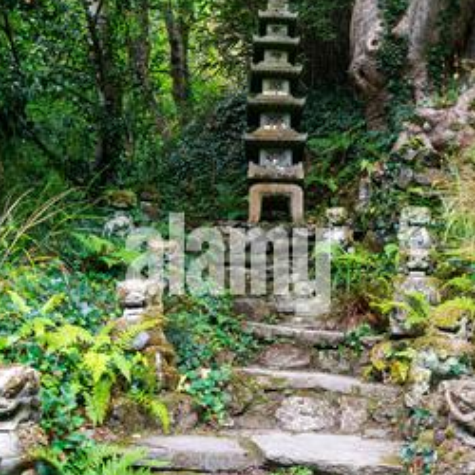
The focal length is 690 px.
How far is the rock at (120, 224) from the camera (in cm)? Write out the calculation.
Edges: (103, 225), (134, 225)
True size ≈ 27.4 cm
Apparent size = 134 − 103 = 31 px
Depth = focal length × true size ÷ apparent size = 690 × 27.4 ÷ 31 = 609.9 cm
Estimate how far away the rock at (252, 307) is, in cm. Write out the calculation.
Edges: (233, 308), (271, 310)
True size ≈ 31.5 cm
Apparent size = √((271 − 233)² + (310 − 308)²) = 38 px
Depth = focal length × true size ÷ apparent size = 690 × 31.5 ÷ 38 = 572.0 cm
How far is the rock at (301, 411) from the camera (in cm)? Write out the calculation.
Edges: (275, 412), (336, 415)
True size ≈ 38.1 cm
Apparent size = √((336 − 275)² + (415 − 412)²) = 61 px
Depth = focal length × true size ÷ apparent size = 690 × 38.1 ÷ 61 = 431.0 cm
